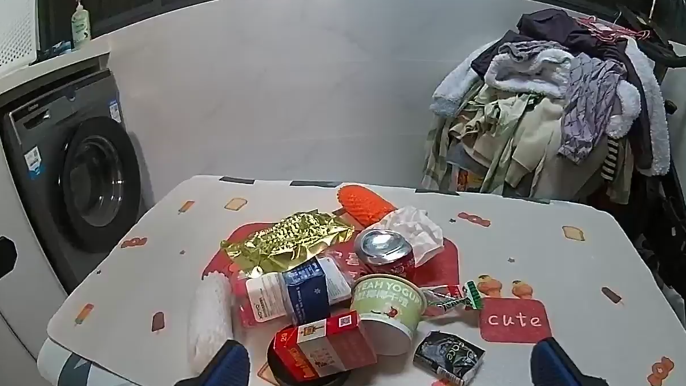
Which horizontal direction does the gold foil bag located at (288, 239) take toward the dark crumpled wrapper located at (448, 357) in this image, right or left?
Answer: right
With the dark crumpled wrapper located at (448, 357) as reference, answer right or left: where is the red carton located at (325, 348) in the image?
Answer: left
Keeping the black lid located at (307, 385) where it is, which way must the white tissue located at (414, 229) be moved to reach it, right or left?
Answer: left
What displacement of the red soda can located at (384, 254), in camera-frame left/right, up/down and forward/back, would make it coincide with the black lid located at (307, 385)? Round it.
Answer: left 8 cm / down 13 cm / back 4 cm
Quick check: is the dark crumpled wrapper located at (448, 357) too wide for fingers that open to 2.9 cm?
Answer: yes
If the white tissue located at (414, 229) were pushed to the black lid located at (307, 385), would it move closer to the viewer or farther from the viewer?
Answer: closer
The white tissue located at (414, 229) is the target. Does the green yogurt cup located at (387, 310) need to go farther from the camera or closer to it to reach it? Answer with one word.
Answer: farther
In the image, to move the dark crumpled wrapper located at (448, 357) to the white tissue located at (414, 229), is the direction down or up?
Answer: up
